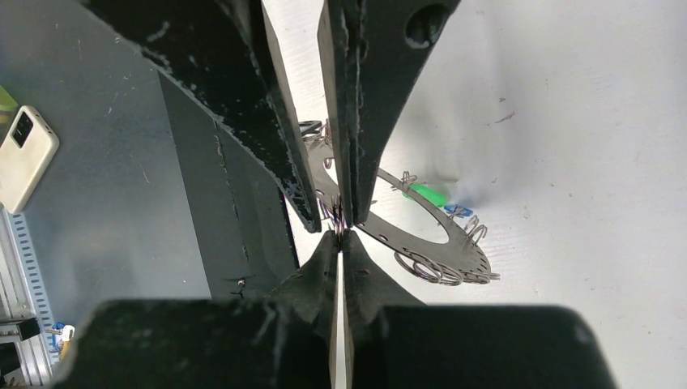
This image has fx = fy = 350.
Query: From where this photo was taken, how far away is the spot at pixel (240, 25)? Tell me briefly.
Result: 0.056 meters or so.
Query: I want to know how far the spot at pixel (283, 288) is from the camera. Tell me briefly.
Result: That's 0.088 meters.
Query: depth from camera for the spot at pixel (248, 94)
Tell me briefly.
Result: About 0.069 meters from the camera.
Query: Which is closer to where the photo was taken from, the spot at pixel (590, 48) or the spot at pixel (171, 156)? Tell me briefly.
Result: Should be the spot at pixel (590, 48).
